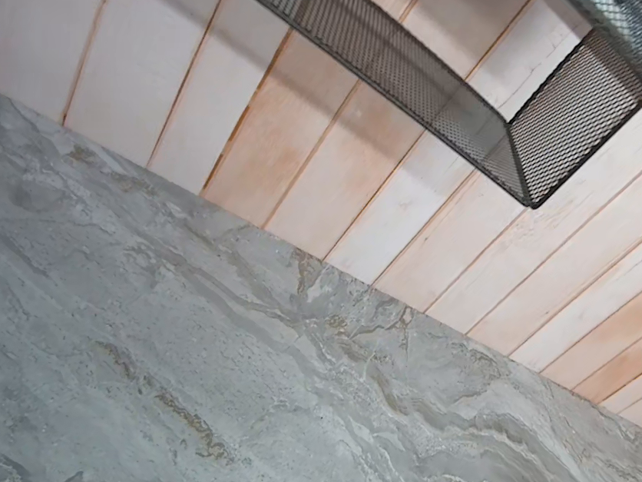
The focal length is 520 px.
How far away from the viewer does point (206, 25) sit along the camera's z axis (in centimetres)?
45.9

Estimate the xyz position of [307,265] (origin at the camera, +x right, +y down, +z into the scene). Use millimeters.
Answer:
(-9, 27, 578)

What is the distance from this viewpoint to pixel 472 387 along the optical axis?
593mm

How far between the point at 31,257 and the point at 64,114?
0.469ft

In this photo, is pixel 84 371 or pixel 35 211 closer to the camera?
pixel 84 371

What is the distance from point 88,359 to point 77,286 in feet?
0.191

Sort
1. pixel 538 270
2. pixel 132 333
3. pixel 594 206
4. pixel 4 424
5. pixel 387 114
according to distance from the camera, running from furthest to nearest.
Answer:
pixel 538 270 > pixel 594 206 > pixel 387 114 > pixel 132 333 > pixel 4 424

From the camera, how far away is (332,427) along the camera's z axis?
1.527 feet

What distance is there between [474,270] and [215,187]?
29.2 cm

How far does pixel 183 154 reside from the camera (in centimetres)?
53.4

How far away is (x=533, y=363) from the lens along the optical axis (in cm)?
67.6

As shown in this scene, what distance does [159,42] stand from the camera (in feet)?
1.551

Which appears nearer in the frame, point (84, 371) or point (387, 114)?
point (84, 371)

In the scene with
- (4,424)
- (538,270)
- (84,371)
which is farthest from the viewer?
(538,270)

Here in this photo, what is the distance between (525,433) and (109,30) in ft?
1.875

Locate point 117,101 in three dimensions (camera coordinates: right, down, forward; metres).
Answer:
(-0.164, -0.109, 0.509)

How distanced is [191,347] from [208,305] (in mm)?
45

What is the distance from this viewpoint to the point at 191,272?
498mm

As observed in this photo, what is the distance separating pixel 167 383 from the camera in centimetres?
42.3

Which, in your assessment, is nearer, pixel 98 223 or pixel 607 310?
pixel 98 223

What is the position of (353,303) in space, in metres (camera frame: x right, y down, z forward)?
(0.040, 0.067, 0.578)

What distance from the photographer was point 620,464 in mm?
653

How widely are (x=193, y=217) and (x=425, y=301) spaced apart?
272 mm
